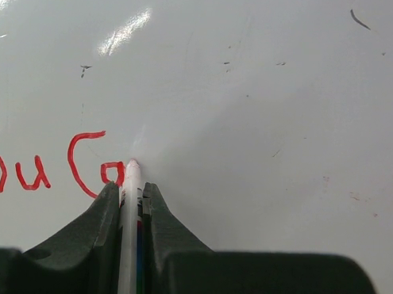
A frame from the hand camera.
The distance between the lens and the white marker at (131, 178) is 16.6 cm.
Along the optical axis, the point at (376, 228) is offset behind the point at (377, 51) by 4.1 cm.
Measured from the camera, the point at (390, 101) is 18.8 cm away.
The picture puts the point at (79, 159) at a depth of 18.8 cm.
